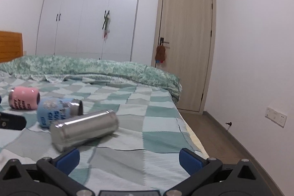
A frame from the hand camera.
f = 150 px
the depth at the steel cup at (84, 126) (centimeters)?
approx. 29.1 centimeters
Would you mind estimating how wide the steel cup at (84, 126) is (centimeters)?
approx. 5.3 centimeters
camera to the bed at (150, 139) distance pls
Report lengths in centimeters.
approx. 33.4 centimeters
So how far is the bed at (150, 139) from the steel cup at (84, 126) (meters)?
approx. 0.144 meters
